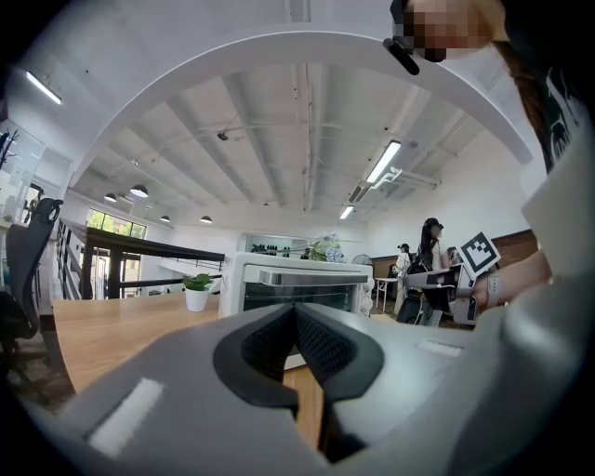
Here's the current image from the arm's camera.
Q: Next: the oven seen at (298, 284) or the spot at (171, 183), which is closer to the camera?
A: oven seen at (298, 284)
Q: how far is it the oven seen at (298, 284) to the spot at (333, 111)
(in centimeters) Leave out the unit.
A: 291.3
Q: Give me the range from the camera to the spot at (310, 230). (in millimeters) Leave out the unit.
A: 6361
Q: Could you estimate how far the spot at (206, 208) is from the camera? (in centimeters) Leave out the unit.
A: 647.8
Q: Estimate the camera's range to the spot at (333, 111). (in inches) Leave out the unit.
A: 75.8
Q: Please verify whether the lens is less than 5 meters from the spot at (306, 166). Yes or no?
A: Yes
